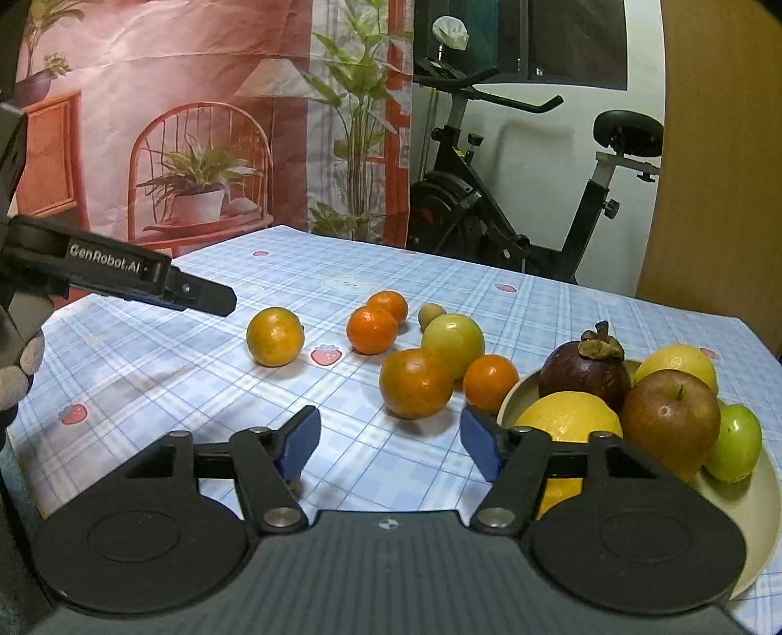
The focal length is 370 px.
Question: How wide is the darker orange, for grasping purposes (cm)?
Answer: About 4.3 cm

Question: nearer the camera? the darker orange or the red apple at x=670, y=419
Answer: The red apple

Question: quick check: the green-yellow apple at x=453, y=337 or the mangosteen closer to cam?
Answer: The mangosteen

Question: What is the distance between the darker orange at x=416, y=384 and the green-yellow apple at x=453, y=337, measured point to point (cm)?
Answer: About 5.3 cm

